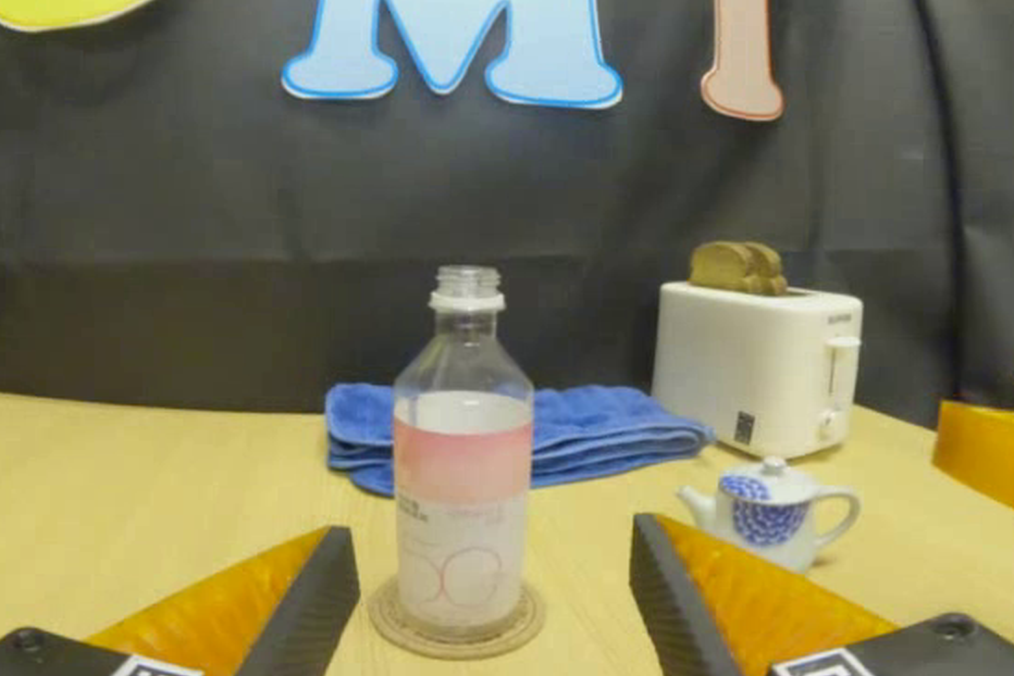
Tell me: the blue towel at column 605, row 432 or the white teapot at column 754, row 515, which is nearer the camera? Use a full sentence.
Between the blue towel at column 605, row 432 and the white teapot at column 754, row 515, the one more in the foreground is the white teapot.
What's the spatial distance between the bottle at column 467, row 399 and the blue towel at column 605, row 432? Use a full sentence.
The real-world distance between the bottle at column 467, row 399 and the blue towel at column 605, row 432 is approximately 28.7cm.
is the bottle at column 467, row 399 thinner than 3cm across
(yes/no)
no
Which is at less depth: the bottle at column 467, row 399 or the white toaster at column 754, row 358? Use a full sentence.
Of the white toaster at column 754, row 358 and the bottle at column 467, row 399, the one nearer the lens is the bottle.
